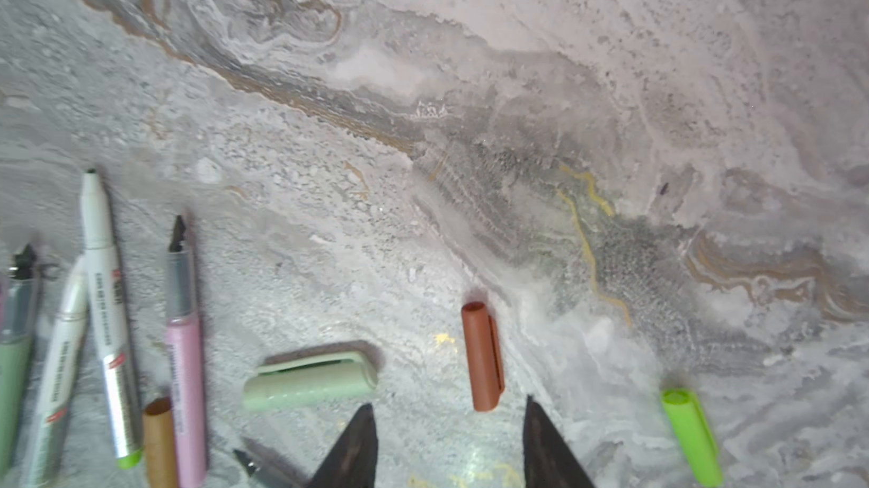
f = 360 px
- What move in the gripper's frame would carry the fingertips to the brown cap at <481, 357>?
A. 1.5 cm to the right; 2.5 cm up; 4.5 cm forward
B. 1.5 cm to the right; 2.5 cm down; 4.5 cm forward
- B
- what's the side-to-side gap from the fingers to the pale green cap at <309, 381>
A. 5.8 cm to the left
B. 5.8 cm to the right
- A
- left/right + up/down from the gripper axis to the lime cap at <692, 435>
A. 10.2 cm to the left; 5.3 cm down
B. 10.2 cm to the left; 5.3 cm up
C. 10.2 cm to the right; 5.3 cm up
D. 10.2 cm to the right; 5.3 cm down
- D
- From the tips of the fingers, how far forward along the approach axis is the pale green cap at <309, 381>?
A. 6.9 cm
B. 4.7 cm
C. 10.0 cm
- B
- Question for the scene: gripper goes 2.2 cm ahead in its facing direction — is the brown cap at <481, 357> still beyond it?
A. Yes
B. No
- A
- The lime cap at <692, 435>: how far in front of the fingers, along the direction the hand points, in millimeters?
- 31 mm.
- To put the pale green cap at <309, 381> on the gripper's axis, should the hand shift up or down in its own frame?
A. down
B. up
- A
